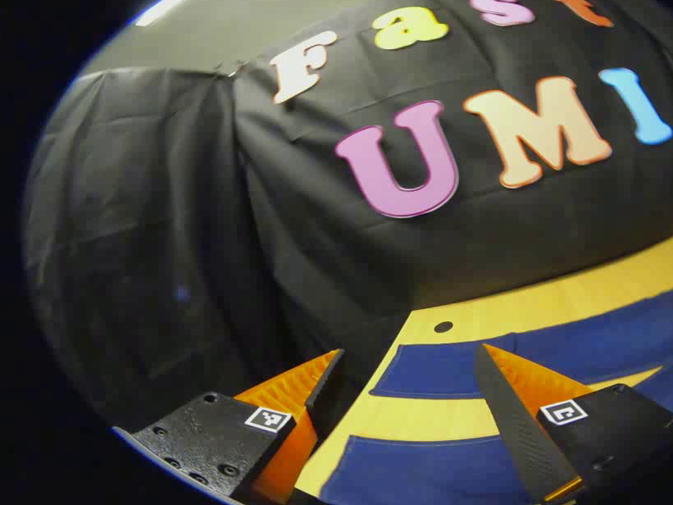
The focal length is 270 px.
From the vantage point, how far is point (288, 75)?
27.15 inches

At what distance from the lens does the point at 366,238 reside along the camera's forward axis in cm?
79.1

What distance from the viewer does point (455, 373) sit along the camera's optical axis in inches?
17.61

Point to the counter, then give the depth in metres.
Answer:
(457,422), 0.314 metres

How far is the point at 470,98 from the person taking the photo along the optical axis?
20.32 inches

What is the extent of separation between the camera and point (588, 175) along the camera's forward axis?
1.419ft

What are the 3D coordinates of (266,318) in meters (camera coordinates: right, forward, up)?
(-0.245, 0.846, -0.248)

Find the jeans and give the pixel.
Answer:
(620, 334)

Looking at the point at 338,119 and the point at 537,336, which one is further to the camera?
the point at 338,119

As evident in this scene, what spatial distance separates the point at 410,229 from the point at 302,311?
1.705 feet

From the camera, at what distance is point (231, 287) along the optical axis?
0.767 metres

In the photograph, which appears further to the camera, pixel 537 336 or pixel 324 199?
pixel 324 199

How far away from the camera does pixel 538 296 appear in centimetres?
57.0

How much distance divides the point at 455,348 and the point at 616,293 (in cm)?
46.5

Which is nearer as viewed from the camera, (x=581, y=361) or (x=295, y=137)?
(x=581, y=361)

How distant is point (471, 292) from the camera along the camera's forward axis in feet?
2.367

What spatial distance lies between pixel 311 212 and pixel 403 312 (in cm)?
48.7

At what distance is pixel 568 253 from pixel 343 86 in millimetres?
900

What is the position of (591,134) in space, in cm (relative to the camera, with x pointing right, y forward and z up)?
(66.9, 38.6, 38.0)
